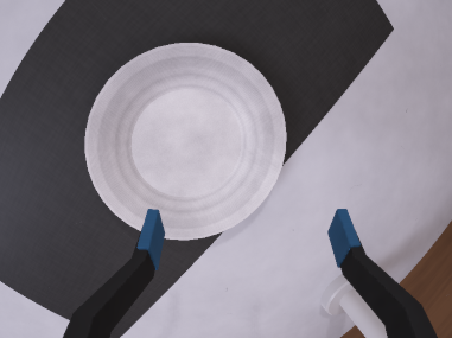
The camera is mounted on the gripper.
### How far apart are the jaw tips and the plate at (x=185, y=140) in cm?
12.4

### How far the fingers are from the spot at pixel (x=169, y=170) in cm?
12.7

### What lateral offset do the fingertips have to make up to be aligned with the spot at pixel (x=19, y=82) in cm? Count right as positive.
-19.8

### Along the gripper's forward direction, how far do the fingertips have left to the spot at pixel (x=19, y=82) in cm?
9.8

